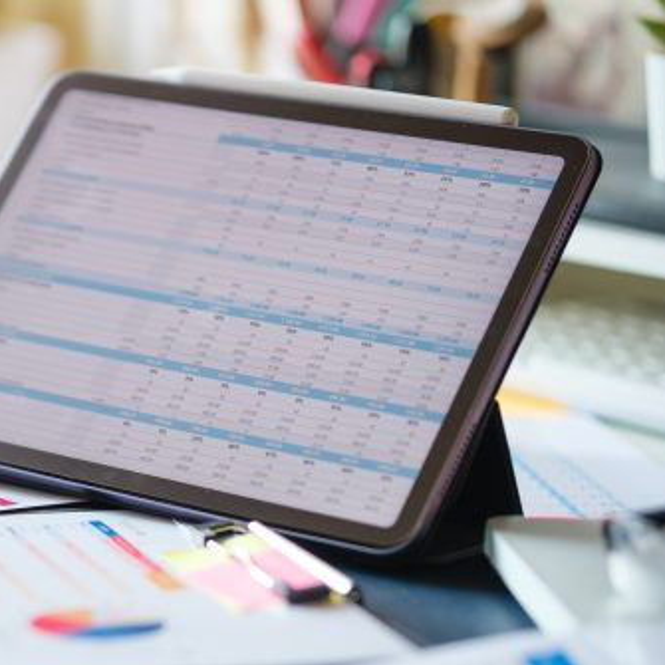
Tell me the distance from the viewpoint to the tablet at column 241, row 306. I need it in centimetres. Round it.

It's about 92 cm away.

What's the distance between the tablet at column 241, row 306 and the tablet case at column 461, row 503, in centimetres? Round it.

Around 11 cm.

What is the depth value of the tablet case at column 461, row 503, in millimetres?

Close to 875 mm.

